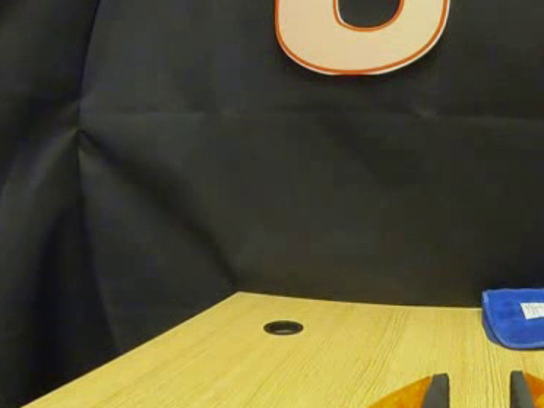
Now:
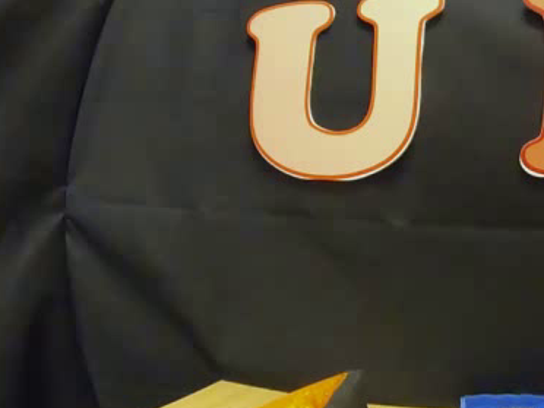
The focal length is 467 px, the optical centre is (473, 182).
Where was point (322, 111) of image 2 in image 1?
[350, 10]
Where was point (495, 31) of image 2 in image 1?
out of view
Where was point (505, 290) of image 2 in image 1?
[527, 182]
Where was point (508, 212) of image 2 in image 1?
[530, 104]
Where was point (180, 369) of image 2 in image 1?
[197, 283]
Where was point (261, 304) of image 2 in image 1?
[284, 205]
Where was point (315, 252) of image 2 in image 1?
[341, 148]
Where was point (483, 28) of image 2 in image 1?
out of view
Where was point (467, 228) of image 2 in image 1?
[492, 122]
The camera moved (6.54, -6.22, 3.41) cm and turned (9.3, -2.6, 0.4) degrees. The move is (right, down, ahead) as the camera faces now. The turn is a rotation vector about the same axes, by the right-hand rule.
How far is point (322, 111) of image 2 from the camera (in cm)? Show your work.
Match in image 1: (350, 10)
Lens distortion: too large to triangulate
Estimated depth ~ 65.6 cm
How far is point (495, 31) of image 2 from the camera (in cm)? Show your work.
Match in image 1: out of view, so can't triangulate
Estimated depth ~ 64.4 cm
